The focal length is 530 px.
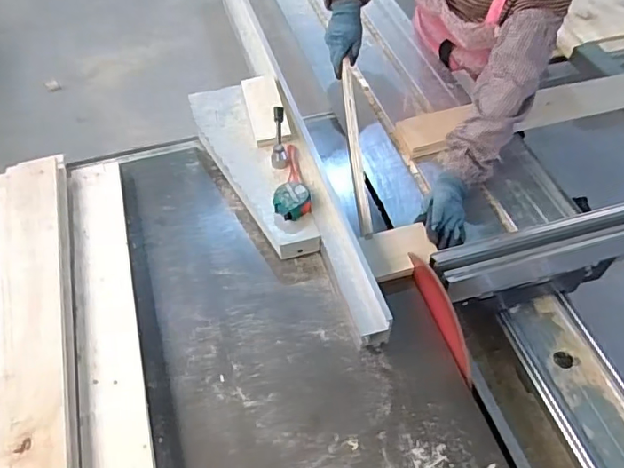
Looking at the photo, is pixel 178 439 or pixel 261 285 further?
pixel 261 285

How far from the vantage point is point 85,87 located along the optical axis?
2.342 metres

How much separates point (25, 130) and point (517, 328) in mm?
2034

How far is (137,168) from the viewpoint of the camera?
1061 mm

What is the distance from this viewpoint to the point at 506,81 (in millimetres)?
982

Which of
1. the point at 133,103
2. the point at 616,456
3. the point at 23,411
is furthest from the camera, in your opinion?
the point at 133,103

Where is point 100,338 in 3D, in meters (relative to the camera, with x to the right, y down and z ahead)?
(-0.319, 0.159, 0.789)

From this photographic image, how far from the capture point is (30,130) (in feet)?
7.119

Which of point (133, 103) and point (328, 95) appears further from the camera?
point (133, 103)

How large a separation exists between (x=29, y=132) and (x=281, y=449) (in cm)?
194.3

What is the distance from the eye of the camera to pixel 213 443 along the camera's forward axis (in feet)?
2.382

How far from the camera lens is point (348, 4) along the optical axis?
3.623ft

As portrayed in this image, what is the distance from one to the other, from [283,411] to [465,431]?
0.262 meters

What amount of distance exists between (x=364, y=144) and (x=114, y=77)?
1.693m

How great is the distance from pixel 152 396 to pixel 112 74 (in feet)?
6.605

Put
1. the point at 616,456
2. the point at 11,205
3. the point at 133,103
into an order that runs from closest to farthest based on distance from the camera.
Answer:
the point at 616,456 < the point at 11,205 < the point at 133,103

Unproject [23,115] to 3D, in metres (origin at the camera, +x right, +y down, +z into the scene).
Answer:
(-1.173, -0.476, 2.179)

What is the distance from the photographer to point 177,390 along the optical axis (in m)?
0.774

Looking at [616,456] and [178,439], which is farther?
[616,456]

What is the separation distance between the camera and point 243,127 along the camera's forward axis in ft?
3.519

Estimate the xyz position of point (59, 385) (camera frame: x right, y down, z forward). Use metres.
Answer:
(-0.347, 0.210, 0.717)

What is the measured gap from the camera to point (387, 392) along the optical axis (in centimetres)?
78.3

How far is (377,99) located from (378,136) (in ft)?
0.385
